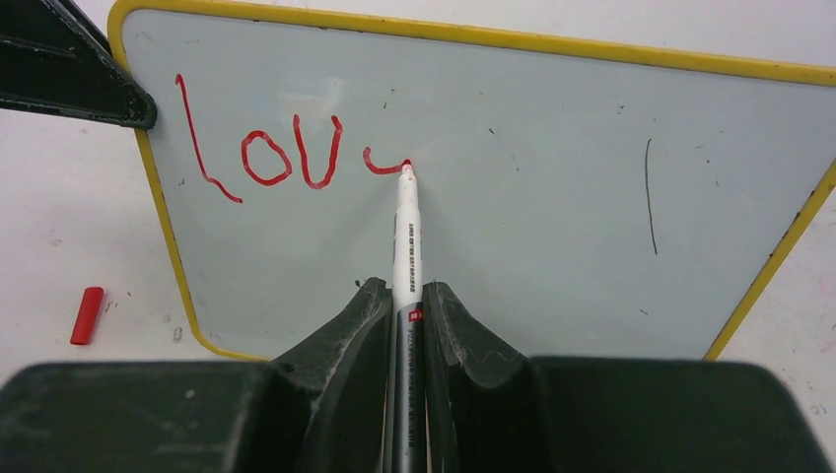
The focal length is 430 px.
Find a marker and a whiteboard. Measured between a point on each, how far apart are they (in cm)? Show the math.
Marker: pixel (404, 447), depth ~ 9.4 cm
Whiteboard: pixel (567, 147), depth ~ 17.2 cm
Difference in the image plane ~ 10.4 cm
Depth difference = 17.2 - 9.4 = 7.8 cm
Distance = sqrt(difference in the image plane**2 + depth difference**2) = sqrt(10.4**2 + 7.8**2) = 13.0 cm
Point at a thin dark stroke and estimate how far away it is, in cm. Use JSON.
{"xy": [649, 138], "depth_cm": 16.5}
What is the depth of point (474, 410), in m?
0.044
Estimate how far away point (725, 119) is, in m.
0.157
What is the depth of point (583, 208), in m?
0.185
